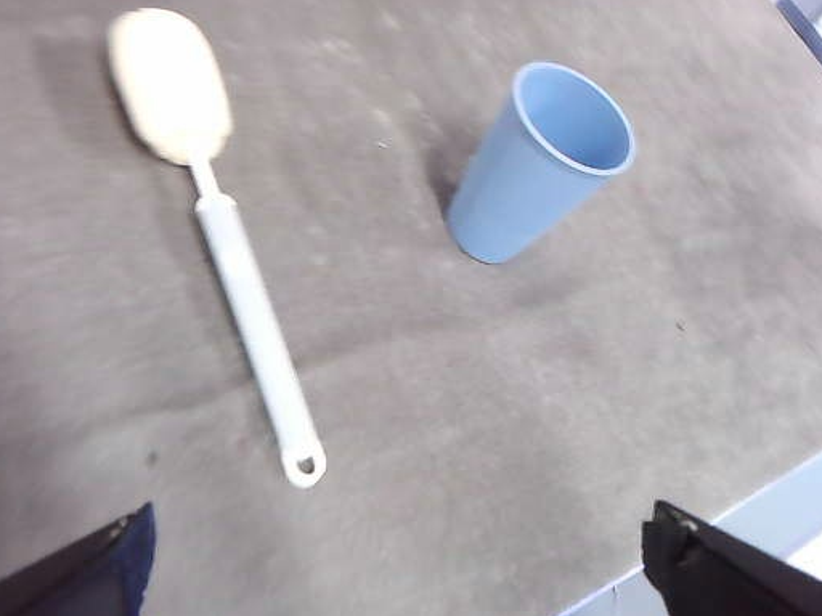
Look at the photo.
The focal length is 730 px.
Q1. Which half of the photo could you skip when looking for the cup, left or right?
A1. left

Q2. Would someone who claims the cup lies left of the image centre be mistaken?
A2. yes

